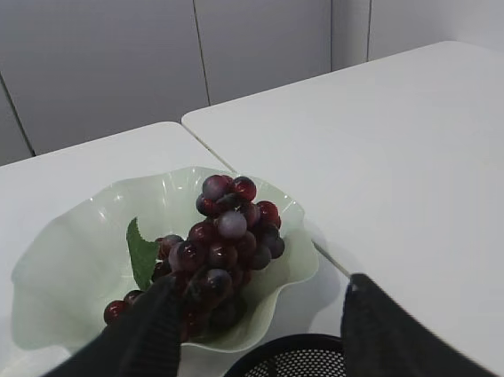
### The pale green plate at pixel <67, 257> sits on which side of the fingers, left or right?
left

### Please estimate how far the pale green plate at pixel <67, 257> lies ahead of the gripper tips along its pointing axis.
about 21.0 cm

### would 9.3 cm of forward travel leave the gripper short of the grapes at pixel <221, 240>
yes

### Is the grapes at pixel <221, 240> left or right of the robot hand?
left

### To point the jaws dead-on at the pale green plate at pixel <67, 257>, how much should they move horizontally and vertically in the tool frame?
15.3 cm left, 12.1 cm down

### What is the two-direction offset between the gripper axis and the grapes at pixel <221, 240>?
2.1 cm left, 6.5 cm down

